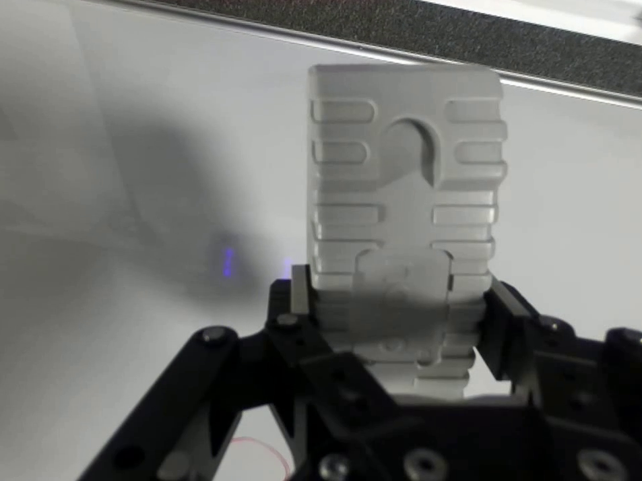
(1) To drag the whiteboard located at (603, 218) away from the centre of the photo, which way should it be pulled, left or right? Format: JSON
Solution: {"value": "right"}
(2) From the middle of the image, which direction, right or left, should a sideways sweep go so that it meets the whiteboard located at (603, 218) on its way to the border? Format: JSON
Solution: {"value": "right"}
